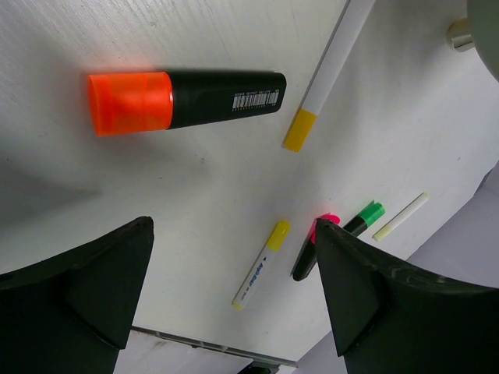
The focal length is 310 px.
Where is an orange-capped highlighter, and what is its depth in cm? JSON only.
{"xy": [130, 103], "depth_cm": 12.7}
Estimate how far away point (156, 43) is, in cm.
13.3
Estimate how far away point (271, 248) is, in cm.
30.0
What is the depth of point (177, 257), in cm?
23.5
